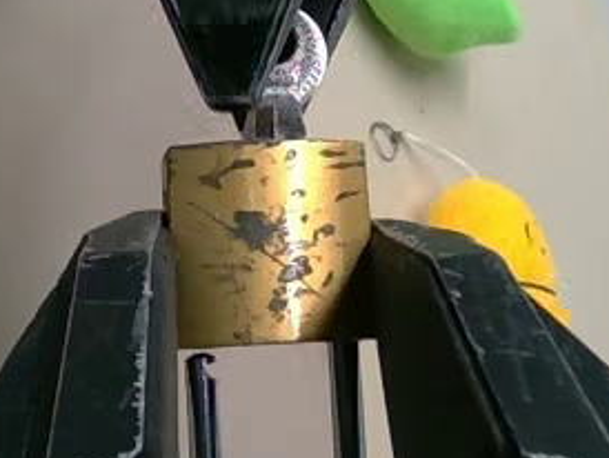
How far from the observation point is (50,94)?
0.213m

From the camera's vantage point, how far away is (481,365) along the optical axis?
0.072 metres

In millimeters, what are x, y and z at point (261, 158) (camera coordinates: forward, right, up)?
(104, -5, 8)

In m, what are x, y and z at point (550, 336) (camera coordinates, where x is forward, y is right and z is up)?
(0.077, 0.020, -0.009)

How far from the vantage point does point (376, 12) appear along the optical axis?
33.7 cm

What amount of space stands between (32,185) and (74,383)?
145 millimetres

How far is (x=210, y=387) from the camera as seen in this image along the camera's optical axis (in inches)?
4.08

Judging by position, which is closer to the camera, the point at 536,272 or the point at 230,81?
the point at 230,81

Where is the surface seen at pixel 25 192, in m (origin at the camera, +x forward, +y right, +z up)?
(0.201, -0.065, 0.008)

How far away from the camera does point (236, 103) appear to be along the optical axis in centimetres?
10.5

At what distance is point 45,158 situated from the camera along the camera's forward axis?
0.208 meters

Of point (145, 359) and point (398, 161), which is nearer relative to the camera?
point (145, 359)

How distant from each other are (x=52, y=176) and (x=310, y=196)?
120 mm

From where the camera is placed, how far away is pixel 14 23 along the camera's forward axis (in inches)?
8.30

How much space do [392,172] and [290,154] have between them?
0.744 feet

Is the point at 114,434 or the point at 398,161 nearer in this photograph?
the point at 114,434

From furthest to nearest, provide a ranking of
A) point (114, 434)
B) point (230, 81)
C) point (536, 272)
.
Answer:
point (536, 272) → point (230, 81) → point (114, 434)

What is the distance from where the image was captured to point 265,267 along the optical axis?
10.3 centimetres

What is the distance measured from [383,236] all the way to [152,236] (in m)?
0.027

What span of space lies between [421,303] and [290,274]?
0.070 feet

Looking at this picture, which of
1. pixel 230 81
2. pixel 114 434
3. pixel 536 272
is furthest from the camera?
pixel 536 272

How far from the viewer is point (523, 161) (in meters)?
0.417

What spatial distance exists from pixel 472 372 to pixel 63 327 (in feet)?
0.112
